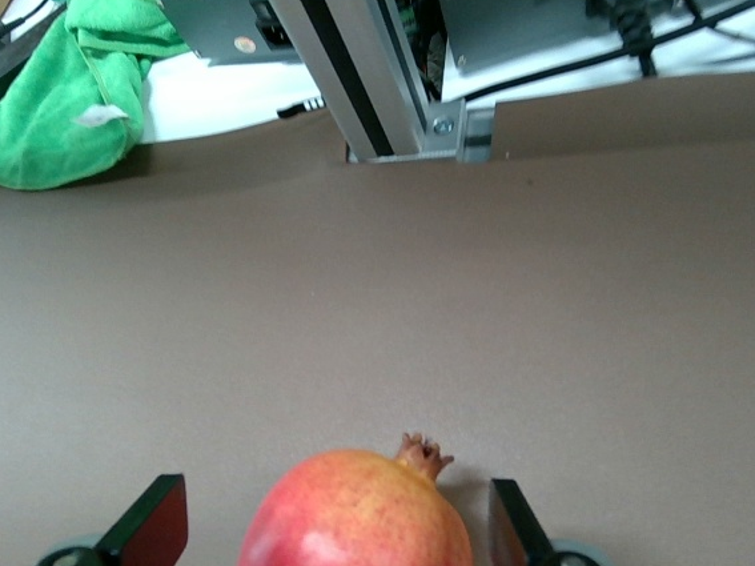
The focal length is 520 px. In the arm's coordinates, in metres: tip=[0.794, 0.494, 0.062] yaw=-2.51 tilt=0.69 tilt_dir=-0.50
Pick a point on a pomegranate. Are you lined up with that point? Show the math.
Pomegranate: pixel (353, 538)
Spot straight below the gripper: (342, 489)
Gap right in the image ~ 0.010 m
Gap up in the image ~ -0.016 m
Image right, in the arm's axes = (cos(yaw), sin(yaw)) = (cos(-2.51), sin(-2.51)) = (-0.807, -0.590)
Image up, in the arm's axes = (-sin(yaw), cos(yaw)) = (0.590, -0.807)
Move = gap right * image right + gap up * image up = 0.010 * (-0.807, -0.590) + (-0.016) * (0.590, -0.807) = (-0.018, 0.007) m
New position = tip + move = (0.794, 0.494) + (-0.018, 0.007) = (0.776, 0.501) m
Length of the move = sqrt((-0.018)**2 + 0.007**2) = 0.019 m
Lined up (within 0.02 m)? 0.019 < 0.02, so yes
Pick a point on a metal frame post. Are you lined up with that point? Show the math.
Metal frame post: pixel (373, 73)
Spot straight below the gripper: (342, 489)
Gap right in the image ~ 0.016 m
Gap up in the image ~ 0.185 m
Image right, in the arm's axes = (cos(yaw), sin(yaw)) = (cos(-2.51), sin(-2.51)) = (-0.807, -0.590)
Image up, in the arm's axes = (-sin(yaw), cos(yaw)) = (0.590, -0.807)
Move = gap right * image right + gap up * image up = 0.016 * (-0.807, -0.590) + 0.185 * (0.590, -0.807) = (0.096, -0.159) m
New position = tip + move = (0.794, 0.494) + (0.096, -0.159) = (0.890, 0.335) m
Length of the move = sqrt(0.096**2 + (-0.159)**2) = 0.186 m
Lined up (within 0.02 m)? 0.186 >= 0.02, so no
